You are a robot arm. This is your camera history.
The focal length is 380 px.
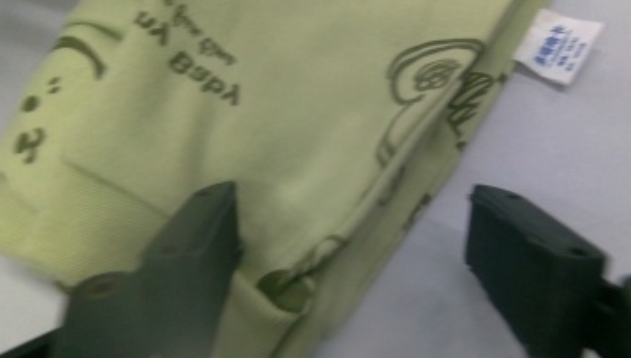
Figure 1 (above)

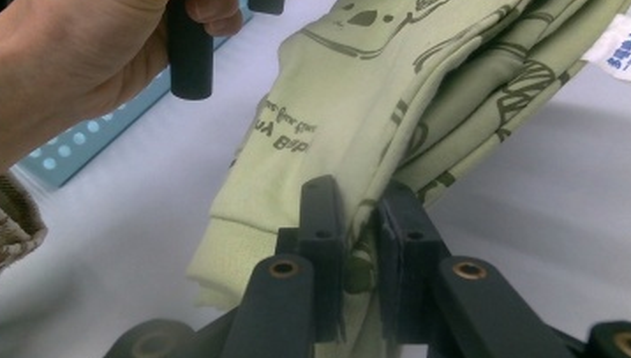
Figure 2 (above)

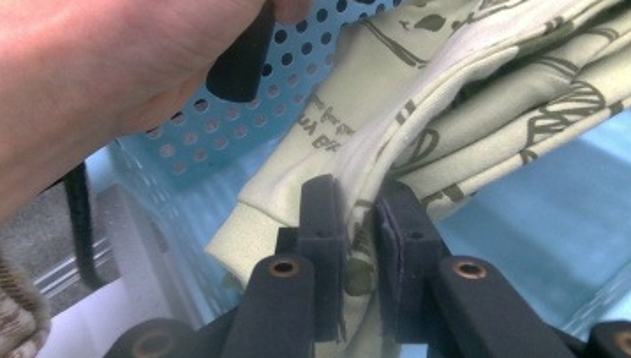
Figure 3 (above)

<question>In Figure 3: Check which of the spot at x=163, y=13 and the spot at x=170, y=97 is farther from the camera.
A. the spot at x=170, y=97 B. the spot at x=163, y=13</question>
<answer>A</answer>
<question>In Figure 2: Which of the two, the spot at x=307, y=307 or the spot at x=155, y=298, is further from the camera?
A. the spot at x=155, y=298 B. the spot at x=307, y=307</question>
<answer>A</answer>
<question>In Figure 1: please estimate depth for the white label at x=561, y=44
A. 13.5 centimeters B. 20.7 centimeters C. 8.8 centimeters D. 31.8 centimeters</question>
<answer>A</answer>
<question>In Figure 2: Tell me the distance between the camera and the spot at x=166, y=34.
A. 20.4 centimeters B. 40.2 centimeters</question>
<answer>A</answer>
